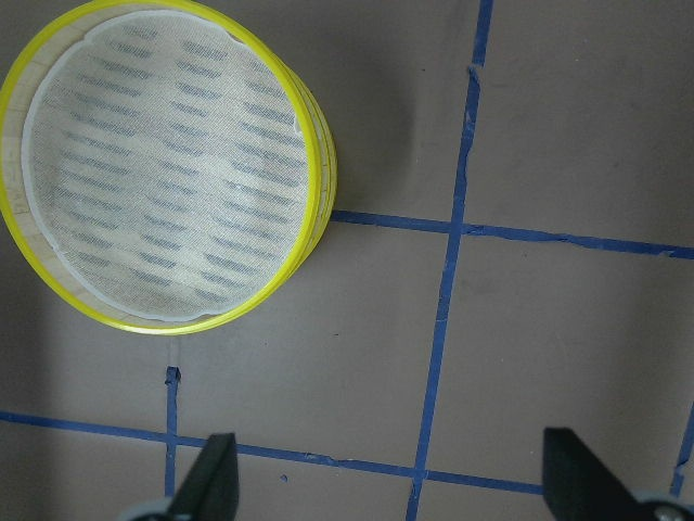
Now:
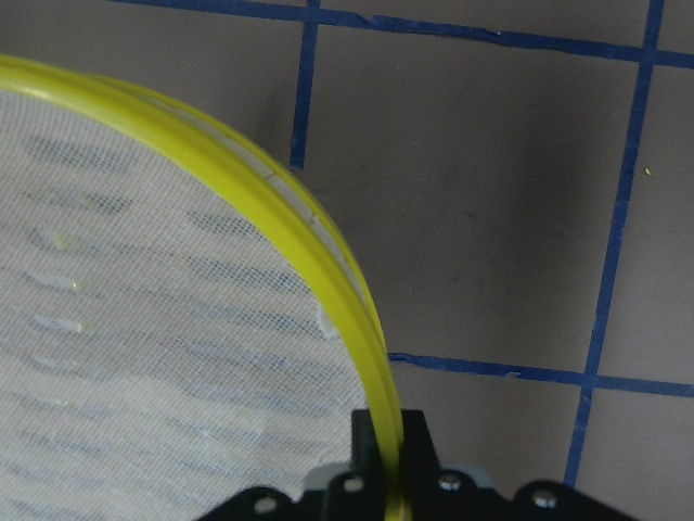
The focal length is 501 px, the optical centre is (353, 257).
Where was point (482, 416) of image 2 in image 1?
[636, 291]
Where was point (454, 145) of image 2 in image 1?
[623, 41]
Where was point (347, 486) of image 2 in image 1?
on the gripper
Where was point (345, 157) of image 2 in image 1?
[522, 55]
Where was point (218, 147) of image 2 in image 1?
moved
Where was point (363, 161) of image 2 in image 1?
[539, 58]
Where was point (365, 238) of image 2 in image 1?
[538, 128]
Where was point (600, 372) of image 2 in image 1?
out of view
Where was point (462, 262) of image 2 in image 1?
[625, 149]
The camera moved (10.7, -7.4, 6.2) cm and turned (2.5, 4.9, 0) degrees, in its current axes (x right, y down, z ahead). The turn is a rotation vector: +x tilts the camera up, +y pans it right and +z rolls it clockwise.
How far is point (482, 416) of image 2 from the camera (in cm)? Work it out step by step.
Same point in image 1: (636, 291)
Lens distortion: small
Without the rotation = (636, 291) rotated by (-2.5, -4.9, 0) degrees = (583, 311)
Shift in y = 311 − 416 = -105 px
Pixels from centre = 311 − 257 = 54 px
Depth = (focal length × move down − pixels from centre × move ahead) ÷ shift = (501 × (-7.4) − 54 × 6.2) ÷ (-105) = (-3707.4 − 334.8) ÷ (-105) = -4042.2 ÷ (-105) = 38.5 cm
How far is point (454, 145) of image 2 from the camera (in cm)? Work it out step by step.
Same point in image 1: (623, 41)
Lens distortion: small
Without the rotation = (623, 41) rotated by (-2.5, -4.9, 0) degrees = (566, 75)
Shift in x = 566 − 454 = 112 px
Pixels from centre = 566 − 353 = 213 px
Depth = (focal length × move right − pixels from centre × move ahead) ÷ shift = (501 × 10.7 − 213 × 6.2) ÷ 112 = (5360.7 − 1320.6) ÷ 112 = 4040.1 ÷ 112 = 36.1 cm
